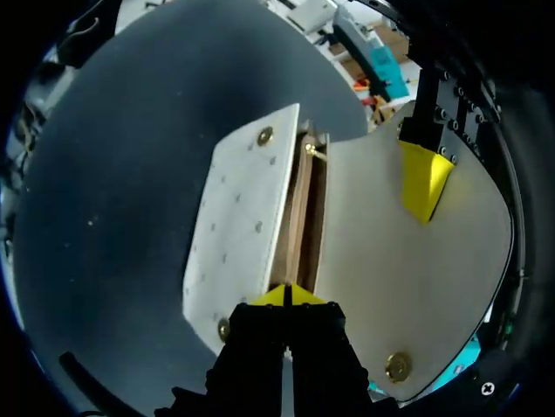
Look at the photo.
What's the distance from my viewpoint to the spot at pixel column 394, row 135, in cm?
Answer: around 10.5 cm
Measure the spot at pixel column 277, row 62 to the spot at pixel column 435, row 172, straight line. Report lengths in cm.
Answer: around 38.3 cm
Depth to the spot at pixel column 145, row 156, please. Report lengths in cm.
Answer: around 16.7 cm
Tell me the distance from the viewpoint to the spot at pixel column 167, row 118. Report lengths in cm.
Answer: around 18.1 cm
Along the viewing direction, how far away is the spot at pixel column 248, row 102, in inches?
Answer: around 10.2 in
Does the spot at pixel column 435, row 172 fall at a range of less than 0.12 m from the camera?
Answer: yep
